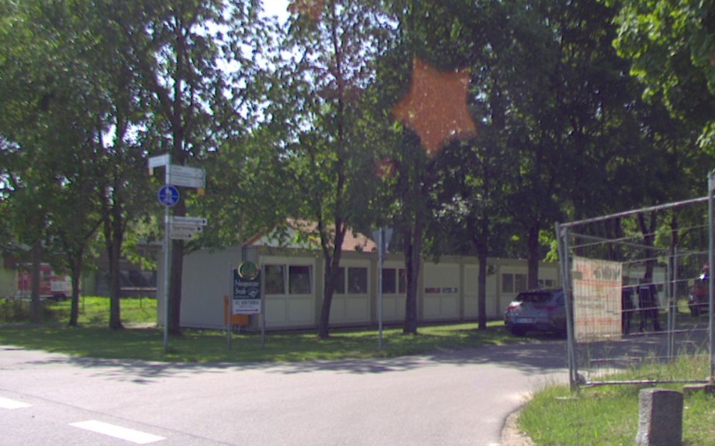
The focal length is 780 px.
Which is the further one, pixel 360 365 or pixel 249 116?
pixel 249 116

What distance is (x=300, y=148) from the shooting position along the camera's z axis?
23.5 metres

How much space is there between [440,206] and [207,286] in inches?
365

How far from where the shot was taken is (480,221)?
71.6 ft

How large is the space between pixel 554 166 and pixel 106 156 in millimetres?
15407

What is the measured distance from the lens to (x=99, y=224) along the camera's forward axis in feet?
98.8

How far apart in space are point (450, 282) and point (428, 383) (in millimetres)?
24215

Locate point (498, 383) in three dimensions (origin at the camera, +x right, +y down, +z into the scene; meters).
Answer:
(2.06, 2.26, 11.14)

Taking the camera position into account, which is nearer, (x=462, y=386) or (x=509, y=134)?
(x=462, y=386)

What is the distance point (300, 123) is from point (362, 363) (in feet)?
33.9

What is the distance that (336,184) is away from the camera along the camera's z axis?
2235 centimetres

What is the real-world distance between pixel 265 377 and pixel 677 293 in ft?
21.0

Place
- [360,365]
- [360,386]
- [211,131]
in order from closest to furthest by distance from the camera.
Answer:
[360,386] → [360,365] → [211,131]

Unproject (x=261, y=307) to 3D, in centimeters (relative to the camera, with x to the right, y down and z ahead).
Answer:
(-214, 184, 1774)

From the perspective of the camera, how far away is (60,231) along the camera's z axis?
95.6ft

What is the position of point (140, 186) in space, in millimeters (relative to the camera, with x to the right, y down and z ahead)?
(-6386, -1026, 23982)

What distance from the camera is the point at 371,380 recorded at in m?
11.5

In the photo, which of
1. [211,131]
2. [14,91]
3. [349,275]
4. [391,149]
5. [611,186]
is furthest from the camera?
[349,275]

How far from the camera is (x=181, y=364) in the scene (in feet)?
49.0

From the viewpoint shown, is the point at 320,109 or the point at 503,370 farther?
the point at 320,109

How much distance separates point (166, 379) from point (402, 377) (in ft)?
11.8

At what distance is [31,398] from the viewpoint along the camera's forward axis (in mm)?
10175

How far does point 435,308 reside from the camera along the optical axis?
113 ft
